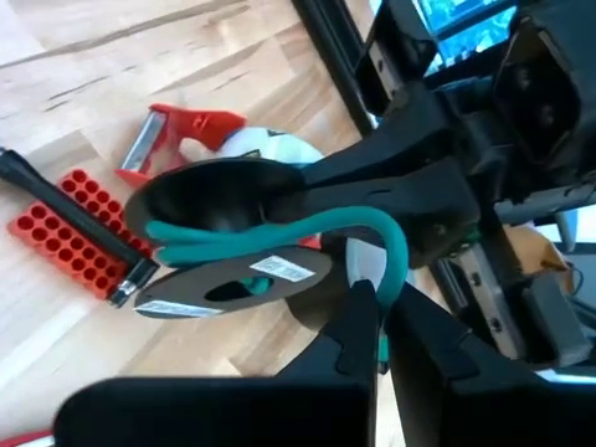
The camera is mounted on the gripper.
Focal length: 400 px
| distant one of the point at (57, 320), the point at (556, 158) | The point at (57, 320). |
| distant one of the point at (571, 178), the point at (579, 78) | The point at (571, 178). |
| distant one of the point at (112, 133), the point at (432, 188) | The point at (112, 133). |
